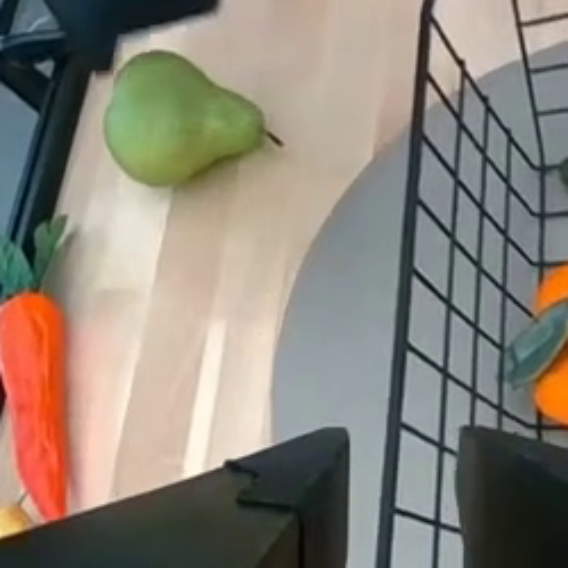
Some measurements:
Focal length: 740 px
With the camera turning rightward, would whatever is at the centre of the current view leave the shot later or earlier than the orange carrot at column 26, row 314? Answer: later
Poking the green pear at column 182, row 126 so it drifts away from the orange carrot at column 26, row 314: right or left side, as the camera sees it? Answer: left
If a printed copy of the photo were rotated by 180 degrees twice, where would the green pear at column 182, row 126 be, left or right? Answer: left
